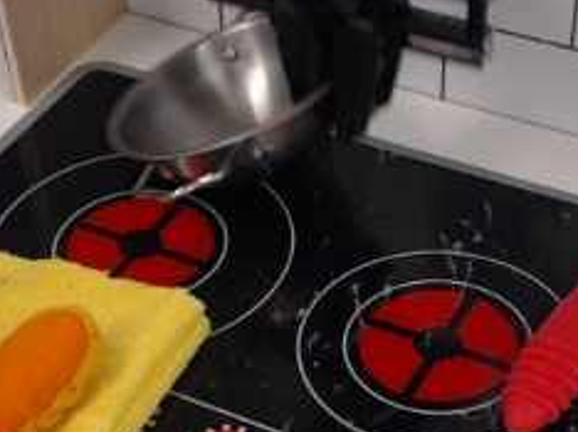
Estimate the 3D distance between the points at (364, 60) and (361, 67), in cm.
0.3
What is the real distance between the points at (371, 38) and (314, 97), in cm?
4.0
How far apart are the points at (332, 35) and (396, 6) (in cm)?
3.4
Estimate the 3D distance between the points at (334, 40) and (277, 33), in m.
0.03
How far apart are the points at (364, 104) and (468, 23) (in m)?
0.05
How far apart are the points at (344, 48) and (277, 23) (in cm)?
2.5
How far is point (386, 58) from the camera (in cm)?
48.8
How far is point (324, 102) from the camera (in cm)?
52.1
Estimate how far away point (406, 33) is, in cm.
48.3
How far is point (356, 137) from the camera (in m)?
0.51
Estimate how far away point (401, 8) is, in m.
0.49
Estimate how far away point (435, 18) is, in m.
0.48
